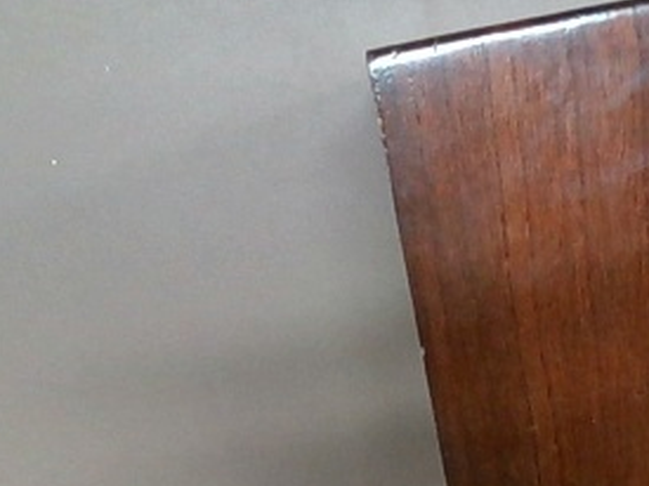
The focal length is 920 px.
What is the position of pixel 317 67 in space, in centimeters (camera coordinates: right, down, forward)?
(-0.3, -10.1, 54.4)

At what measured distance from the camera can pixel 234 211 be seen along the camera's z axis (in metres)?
0.559

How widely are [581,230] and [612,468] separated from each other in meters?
0.096

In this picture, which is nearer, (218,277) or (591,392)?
(591,392)

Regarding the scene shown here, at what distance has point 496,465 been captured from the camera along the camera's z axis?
0.352 metres

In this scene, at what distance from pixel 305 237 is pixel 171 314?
0.318 feet

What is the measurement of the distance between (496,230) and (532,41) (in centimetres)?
6.8

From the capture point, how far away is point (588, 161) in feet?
1.098

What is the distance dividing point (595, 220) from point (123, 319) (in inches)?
13.00

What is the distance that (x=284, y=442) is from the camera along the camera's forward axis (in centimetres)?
57.5

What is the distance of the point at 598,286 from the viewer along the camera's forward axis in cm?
34.1

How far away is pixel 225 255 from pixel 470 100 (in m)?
0.262

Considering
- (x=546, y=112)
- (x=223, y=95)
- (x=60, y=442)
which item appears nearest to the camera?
(x=546, y=112)

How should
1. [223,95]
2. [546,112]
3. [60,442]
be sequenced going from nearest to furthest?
[546,112]
[223,95]
[60,442]

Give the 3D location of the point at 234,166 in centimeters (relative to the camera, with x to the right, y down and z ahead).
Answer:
(-5.3, -4.4, 55.5)

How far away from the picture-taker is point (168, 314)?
1.870 ft

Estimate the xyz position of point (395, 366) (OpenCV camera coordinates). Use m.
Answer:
(0.044, 0.078, 0.563)

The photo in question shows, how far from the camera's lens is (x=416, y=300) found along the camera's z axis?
1.134ft

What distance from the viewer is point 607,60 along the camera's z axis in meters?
0.330

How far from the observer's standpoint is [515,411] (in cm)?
34.9

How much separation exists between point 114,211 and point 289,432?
174 millimetres

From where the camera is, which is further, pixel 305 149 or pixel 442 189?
pixel 305 149
